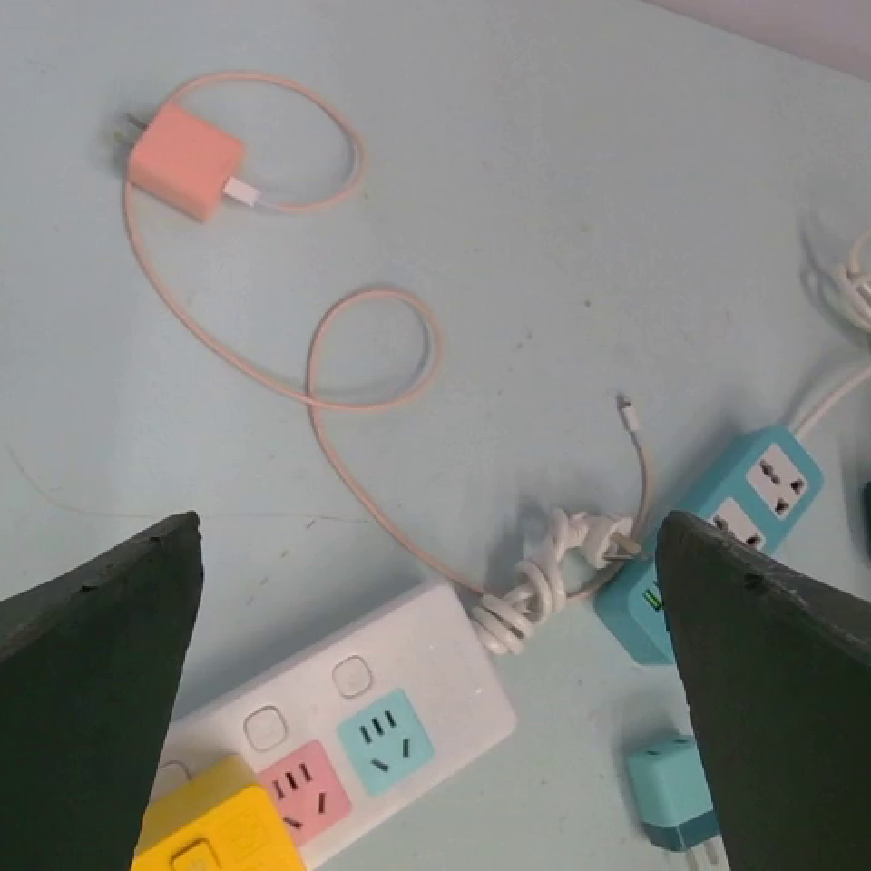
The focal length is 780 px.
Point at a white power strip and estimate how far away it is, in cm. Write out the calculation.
Location: (363, 721)
Edges: (285, 662), (375, 824)
Size in the image = √((375 − 285)² + (824 − 662)²) = 185 px
True size ≈ 7.7 cm
Depth = focal length × true size ÷ size in the image = 780 × 7.7 ÷ 185 = 32.5 cm
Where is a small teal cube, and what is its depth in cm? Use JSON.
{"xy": [672, 799], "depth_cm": 37.8}
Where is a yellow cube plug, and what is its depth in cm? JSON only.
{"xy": [213, 830], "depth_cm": 25.1}
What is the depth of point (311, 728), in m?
0.326
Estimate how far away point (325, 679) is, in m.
0.333
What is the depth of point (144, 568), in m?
0.121
